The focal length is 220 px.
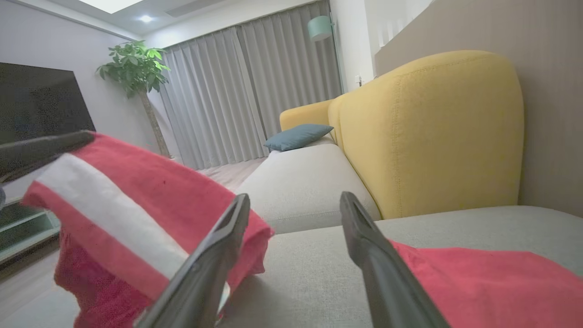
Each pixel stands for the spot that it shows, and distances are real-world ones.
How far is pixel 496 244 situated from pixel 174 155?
13.635 ft

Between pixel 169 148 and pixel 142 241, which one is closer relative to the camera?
pixel 142 241

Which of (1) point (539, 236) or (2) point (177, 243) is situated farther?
(1) point (539, 236)

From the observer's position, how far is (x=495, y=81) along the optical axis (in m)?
0.444

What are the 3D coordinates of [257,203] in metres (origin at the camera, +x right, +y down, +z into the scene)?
(-0.113, 0.069, 0.744)

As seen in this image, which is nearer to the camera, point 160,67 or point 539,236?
point 539,236

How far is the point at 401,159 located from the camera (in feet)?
1.708

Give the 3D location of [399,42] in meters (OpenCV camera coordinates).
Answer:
(0.545, -0.710, 1.113)

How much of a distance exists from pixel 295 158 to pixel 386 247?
1248 millimetres

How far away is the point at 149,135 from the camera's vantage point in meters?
3.353

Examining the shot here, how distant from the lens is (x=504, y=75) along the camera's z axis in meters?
0.442

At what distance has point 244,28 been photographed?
338.8 centimetres

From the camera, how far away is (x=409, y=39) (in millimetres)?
1003

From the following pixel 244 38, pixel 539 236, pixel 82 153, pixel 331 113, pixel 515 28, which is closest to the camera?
pixel 82 153

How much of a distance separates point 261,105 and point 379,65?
2.523 meters

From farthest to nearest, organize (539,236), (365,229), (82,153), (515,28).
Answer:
(515,28)
(539,236)
(82,153)
(365,229)

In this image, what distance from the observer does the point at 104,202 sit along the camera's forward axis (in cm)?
16.4

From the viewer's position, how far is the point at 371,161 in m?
0.683

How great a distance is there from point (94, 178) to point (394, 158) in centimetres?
53.7

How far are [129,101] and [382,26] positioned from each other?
327.1cm

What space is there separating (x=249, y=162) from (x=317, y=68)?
6.056 ft

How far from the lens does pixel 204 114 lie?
385.3cm

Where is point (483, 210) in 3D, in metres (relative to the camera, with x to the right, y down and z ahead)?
(0.374, 0.055, 0.428)
